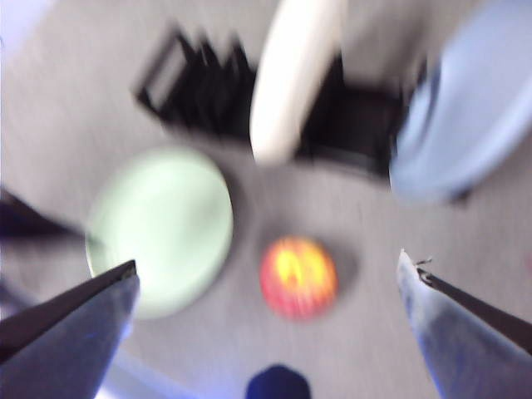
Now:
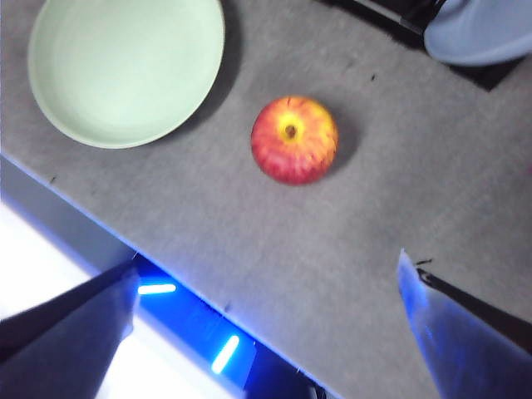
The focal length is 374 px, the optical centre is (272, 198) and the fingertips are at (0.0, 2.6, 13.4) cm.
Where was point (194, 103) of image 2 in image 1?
[218, 262]
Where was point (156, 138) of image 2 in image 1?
[190, 300]
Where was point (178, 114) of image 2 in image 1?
[205, 275]
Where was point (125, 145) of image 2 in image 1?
[169, 312]
